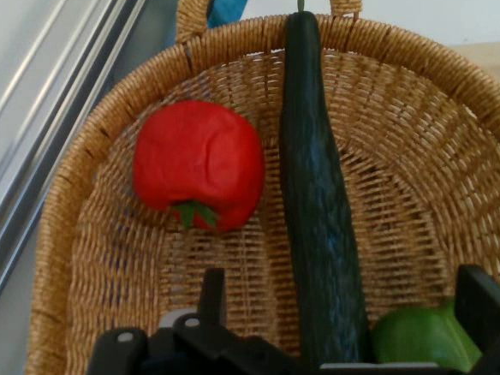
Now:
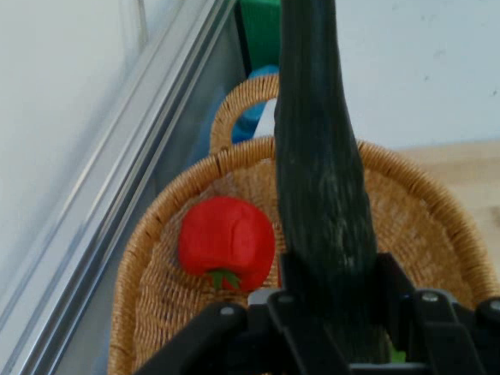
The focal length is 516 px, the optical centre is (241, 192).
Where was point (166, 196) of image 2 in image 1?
[114, 99]
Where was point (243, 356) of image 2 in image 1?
moved
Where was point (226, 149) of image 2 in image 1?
[199, 35]
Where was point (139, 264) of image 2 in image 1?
[75, 193]
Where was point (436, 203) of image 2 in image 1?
[491, 111]
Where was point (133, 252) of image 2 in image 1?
[65, 177]
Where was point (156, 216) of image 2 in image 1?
[100, 127]
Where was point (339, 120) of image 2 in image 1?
moved
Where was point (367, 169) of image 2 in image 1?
[393, 67]
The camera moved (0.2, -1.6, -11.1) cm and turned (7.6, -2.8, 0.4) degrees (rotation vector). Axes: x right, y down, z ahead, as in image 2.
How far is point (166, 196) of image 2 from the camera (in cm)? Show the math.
Match in image 1: (114, 99)
Lens distortion: small
With the camera's turn undone = (114, 99) rotated by (-7.6, 2.8, -0.4) degrees = (142, 170)
Parallax in y = 170 - 196 = -26 px
Pixels from centre = 170 - 192 = -22 px
Depth = (focal length × move down - pixels from centre × move ahead) / parallax = (516 × (-1.6) - (-22) × (-11.1)) / (-26) = (-825.6 - 244.2) / (-26) = -1069.8 / (-26) = 41.1 cm
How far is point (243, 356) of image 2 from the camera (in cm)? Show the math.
Match in image 1: it moved, so can't triangulate
Depth ≈ 13.2 cm
